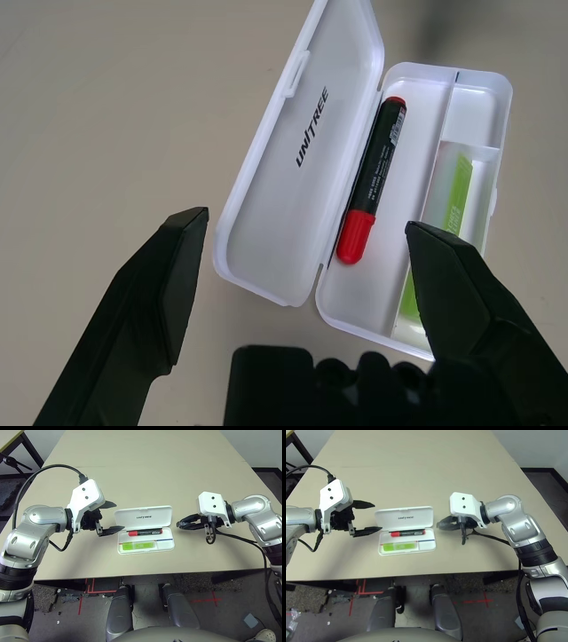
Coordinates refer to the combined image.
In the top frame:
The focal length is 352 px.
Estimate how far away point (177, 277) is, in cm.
9.0
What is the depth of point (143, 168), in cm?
29.3
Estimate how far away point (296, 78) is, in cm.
16.9
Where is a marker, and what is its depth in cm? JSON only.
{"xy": [371, 182], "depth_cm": 23.0}
